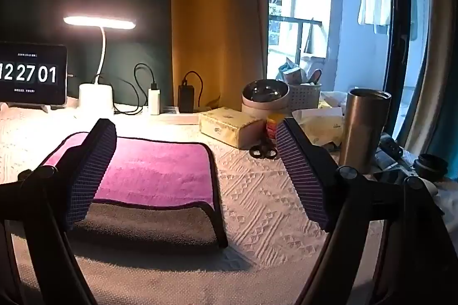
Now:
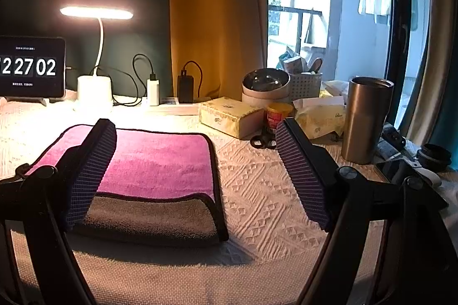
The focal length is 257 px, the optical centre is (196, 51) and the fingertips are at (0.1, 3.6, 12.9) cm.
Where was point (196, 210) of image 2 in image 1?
[196, 217]
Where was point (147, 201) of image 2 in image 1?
[148, 209]
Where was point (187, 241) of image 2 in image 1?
[188, 247]
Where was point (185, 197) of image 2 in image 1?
[186, 204]
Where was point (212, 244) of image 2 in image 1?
[211, 251]
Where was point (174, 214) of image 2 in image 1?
[175, 221]
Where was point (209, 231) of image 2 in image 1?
[209, 237]
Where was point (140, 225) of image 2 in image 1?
[142, 231]
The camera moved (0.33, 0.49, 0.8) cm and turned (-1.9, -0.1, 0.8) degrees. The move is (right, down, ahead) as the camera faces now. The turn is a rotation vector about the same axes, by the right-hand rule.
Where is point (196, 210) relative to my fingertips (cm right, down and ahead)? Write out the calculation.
Same point in image 1: (196, 217)
Lens distortion: too large to triangulate
Depth: about 26.9 cm
Right of the camera: about 0.1 cm
Down from the camera: about 19.5 cm
From the fingertips = (right, down, depth) - fingertips = (0.1, 19.5, 26.9) - (0.1, 3.6, 12.9) = (0.0, 15.9, 14.0) cm
Between the fingers? no
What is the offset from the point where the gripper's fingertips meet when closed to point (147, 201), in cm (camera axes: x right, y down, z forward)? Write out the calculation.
Same point in image 1: (148, 209)
Lens distortion: too large to triangulate
Depth: about 29.0 cm
Right of the camera: about -6.4 cm
Down from the camera: about 19.8 cm
From the fingertips = (right, down, depth) - fingertips = (-6.4, 19.8, 29.0) - (0.1, 3.6, 12.9) = (-6.5, 16.2, 16.1) cm
Between the fingers? no
